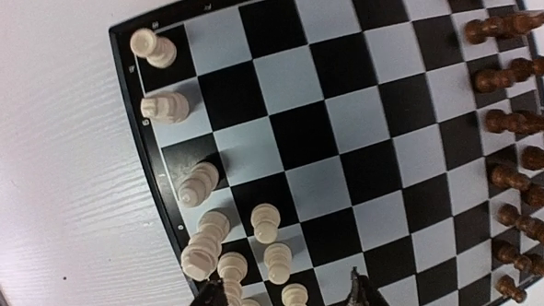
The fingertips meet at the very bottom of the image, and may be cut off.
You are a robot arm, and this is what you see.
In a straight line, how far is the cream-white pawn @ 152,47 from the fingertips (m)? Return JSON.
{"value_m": 0.118}
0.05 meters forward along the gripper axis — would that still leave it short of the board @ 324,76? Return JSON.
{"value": true}
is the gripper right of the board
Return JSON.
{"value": false}
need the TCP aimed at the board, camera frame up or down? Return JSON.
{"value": "up"}
